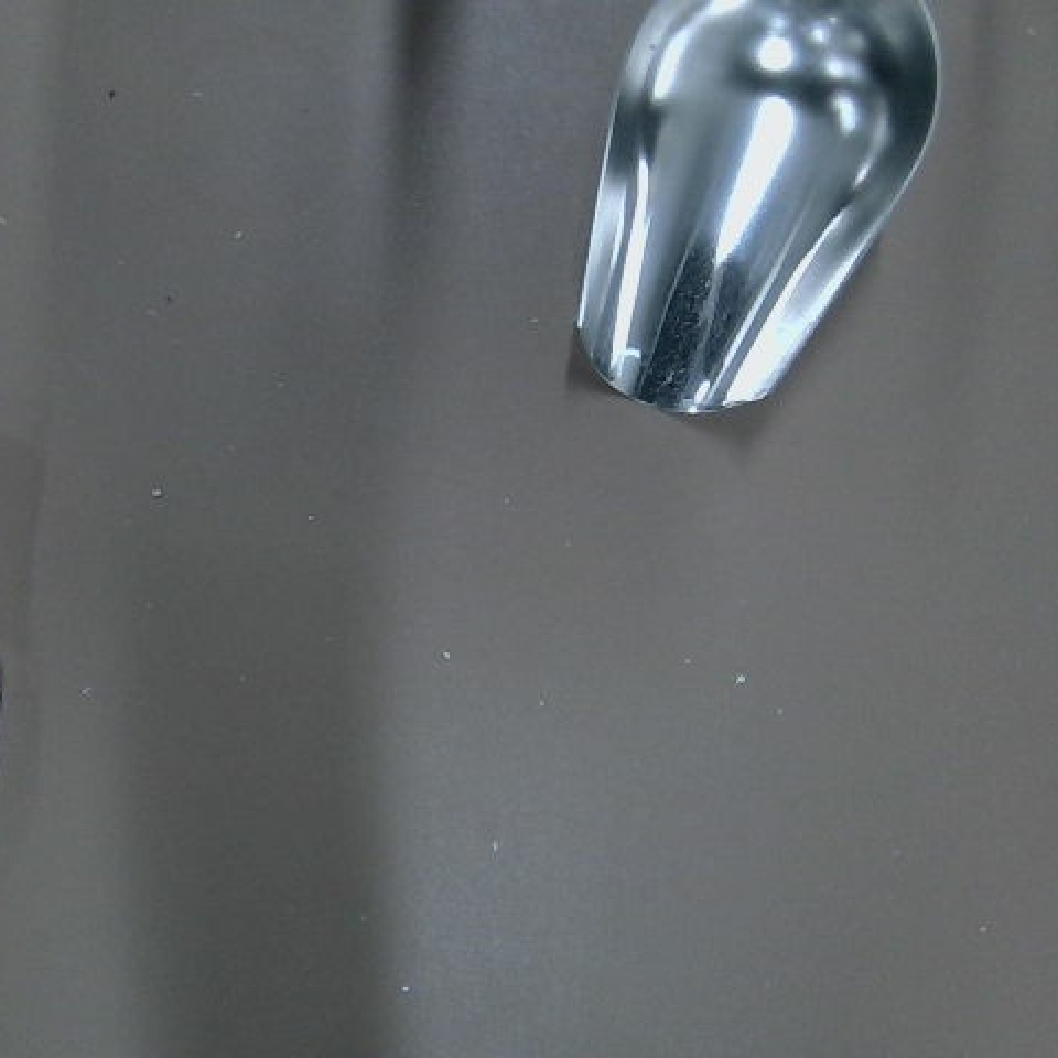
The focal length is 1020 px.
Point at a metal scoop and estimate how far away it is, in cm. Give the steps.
Location: (772, 120)
Endpoints: (605, 167), (881, 222)
Size in pixels = √((881 − 605)² + (222 − 167)²) = 281 px
Actual size ≈ 9.1 cm
Distance = focal length × actual size ÷ size in pixels = 1020 × 9.1 ÷ 281 = 33.0 cm
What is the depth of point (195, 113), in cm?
36.3
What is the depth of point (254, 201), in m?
0.363
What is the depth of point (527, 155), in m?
0.359
